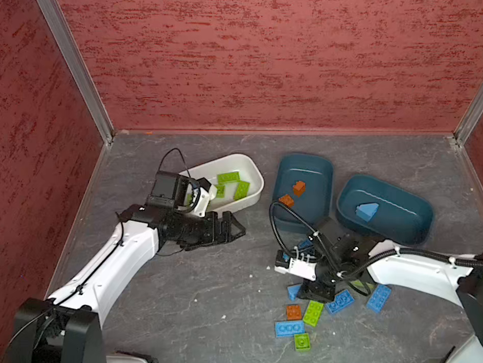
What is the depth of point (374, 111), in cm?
121.8
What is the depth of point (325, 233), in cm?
72.0
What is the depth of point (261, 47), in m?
1.026
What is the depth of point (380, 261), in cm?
61.3
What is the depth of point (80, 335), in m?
0.416
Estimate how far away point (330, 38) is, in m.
1.008
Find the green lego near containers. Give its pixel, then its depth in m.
(226, 177), 1.124 m
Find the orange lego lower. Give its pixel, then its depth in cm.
(294, 313), 85.0 cm
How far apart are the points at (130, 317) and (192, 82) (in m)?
0.667
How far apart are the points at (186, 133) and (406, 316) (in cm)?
85.7
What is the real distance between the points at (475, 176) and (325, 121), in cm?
52.1
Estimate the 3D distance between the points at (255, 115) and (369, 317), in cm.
70.0
